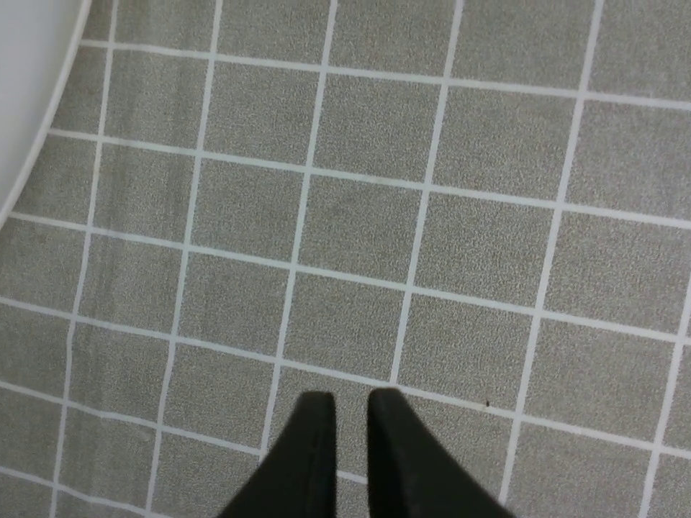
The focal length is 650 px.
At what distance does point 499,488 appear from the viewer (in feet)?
0.834

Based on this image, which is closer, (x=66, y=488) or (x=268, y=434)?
(x=268, y=434)

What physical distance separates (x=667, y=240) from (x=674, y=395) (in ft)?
0.182

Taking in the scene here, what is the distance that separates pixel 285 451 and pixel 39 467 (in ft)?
0.844

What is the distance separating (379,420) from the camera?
101mm

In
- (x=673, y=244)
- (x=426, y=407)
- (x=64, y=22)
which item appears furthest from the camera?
(x=64, y=22)

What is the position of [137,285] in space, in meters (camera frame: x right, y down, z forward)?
(-0.092, 0.012, 0.285)

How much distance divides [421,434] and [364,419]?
0.173 meters

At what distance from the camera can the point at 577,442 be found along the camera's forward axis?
24.7cm

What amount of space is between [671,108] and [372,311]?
12.9 centimetres

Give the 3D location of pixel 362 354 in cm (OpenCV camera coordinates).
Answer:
(0.7, 3.9, 26.4)

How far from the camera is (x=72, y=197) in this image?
29.0 cm

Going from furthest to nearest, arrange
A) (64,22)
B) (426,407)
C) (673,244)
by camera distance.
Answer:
(64,22) → (426,407) → (673,244)

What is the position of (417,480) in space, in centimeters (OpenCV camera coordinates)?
(0.9, 2.8, 8.4)

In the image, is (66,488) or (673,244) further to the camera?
(66,488)

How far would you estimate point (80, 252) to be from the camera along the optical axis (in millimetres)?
290

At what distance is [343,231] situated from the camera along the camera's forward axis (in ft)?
0.864

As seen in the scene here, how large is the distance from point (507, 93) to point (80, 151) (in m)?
0.183

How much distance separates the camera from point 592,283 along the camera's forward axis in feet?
0.799

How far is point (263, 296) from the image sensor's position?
0.272 m

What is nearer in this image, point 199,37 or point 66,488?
point 199,37

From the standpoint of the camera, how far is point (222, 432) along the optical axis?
0.914 ft
